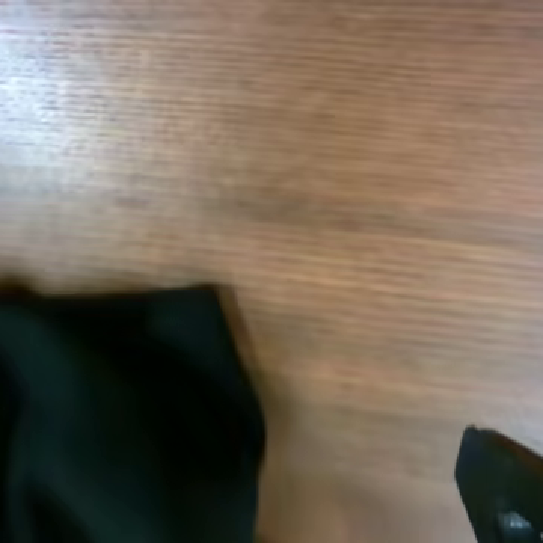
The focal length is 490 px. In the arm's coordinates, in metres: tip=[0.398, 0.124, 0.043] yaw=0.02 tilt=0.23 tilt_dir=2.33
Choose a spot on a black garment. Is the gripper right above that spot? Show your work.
Black garment: pixel (95, 382)
Going straight down, the gripper lands at: (261, 344)
Error right in the image ~ -0.048 m
Error up in the image ~ -0.012 m
Image right, in the arm's axes = (cos(yaw), sin(yaw)) = (cos(0.02), sin(0.02)) = (1.000, 0.020)
Image up, in the arm's axes = (-sin(yaw), cos(yaw)) = (-0.020, 1.000)
Move = error right * image right + error up * image up = -0.048 * (1.000, 0.020) + (-0.012) * (-0.020, 1.000) = (-0.048, -0.013) m
New position = tip + move = (0.398, 0.124) + (-0.048, -0.013) = (0.350, 0.111) m
Length of the move = sqrt((-0.048)**2 + (-0.013)**2) = 0.050 m
Lined up (within 0.02 m)? 0.050 >= 0.02, so no
